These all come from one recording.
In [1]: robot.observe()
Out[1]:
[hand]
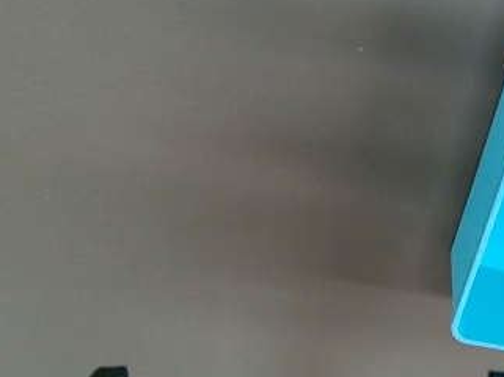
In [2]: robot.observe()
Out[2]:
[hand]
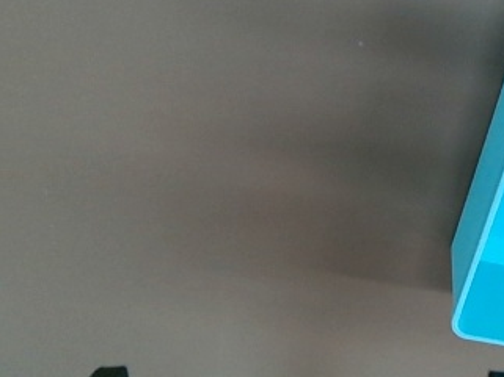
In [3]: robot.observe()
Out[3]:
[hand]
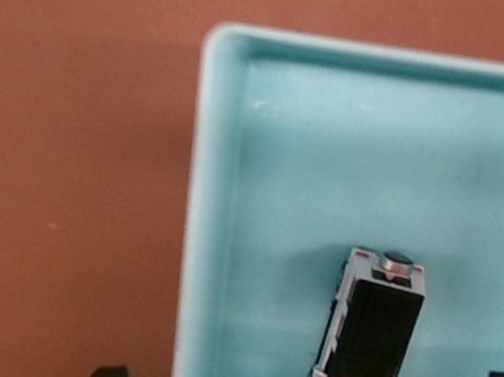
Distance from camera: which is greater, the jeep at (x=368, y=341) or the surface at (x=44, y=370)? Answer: surface at (x=44, y=370)
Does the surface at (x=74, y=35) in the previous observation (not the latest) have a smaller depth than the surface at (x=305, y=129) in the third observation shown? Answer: No.
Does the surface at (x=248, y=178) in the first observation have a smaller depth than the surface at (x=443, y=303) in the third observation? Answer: No.
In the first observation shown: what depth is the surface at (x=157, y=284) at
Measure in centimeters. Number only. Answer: 58.4
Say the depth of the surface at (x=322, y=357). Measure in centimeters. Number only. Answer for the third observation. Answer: 40.2
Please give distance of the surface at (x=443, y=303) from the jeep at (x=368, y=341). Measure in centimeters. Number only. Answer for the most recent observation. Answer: 8.1
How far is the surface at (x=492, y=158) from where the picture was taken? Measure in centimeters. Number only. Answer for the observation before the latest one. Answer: 42.2
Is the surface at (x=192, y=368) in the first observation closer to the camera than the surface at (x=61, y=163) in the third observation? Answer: No.
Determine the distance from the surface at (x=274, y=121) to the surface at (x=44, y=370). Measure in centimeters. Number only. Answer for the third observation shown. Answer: 23.4
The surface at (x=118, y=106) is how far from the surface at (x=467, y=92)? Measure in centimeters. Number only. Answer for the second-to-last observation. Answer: 27.9
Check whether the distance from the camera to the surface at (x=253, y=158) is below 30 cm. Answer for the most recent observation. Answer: No.
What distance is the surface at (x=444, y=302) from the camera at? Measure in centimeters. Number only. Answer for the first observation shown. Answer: 53.7
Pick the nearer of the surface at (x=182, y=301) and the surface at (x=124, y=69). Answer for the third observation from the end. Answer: surface at (x=124, y=69)
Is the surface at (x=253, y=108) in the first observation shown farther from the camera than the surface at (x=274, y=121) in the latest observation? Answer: Yes.
